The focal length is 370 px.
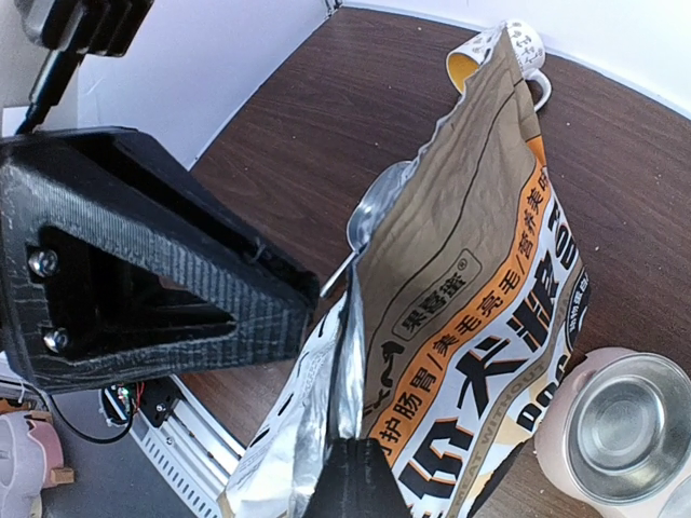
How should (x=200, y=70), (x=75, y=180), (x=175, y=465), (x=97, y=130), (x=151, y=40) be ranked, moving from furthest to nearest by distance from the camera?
(x=200, y=70), (x=151, y=40), (x=175, y=465), (x=97, y=130), (x=75, y=180)

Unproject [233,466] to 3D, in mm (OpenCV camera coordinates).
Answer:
(-139, 251, 373)

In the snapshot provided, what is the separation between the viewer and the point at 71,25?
0.190 ft

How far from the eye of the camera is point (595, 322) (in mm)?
325

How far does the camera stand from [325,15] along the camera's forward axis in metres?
0.658

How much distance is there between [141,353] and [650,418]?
404 mm

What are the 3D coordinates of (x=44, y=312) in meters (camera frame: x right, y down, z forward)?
(-0.076, 0.014, 0.068)

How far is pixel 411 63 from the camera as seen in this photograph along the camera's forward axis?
20.49 inches

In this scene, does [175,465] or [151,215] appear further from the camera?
[175,465]

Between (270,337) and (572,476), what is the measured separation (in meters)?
0.313

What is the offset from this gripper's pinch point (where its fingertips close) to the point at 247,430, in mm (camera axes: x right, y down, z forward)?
(-122, 149, 295)

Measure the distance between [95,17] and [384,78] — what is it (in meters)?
0.522

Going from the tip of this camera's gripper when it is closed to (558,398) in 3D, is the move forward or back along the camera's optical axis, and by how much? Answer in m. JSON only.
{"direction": "forward", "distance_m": 0.197}

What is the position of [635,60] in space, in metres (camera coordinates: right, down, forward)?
(0.428, -0.294, 0.380)

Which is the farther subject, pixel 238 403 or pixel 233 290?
pixel 238 403

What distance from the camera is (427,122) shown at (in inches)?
18.55

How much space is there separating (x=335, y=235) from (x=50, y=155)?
38.9cm

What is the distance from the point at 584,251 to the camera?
1.162 ft

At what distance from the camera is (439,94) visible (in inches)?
19.01

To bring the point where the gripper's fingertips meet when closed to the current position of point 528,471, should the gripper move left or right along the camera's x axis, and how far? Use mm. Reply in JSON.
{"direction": "right", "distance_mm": 176}

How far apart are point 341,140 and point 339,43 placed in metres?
0.239

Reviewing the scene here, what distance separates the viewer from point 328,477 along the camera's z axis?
70 millimetres

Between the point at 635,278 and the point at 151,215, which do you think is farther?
the point at 635,278

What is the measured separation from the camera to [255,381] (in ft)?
1.334

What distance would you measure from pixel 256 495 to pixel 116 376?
6.6cm

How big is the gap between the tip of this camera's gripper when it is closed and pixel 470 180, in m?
0.091

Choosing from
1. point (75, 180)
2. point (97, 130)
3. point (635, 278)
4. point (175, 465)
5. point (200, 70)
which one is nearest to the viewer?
point (75, 180)
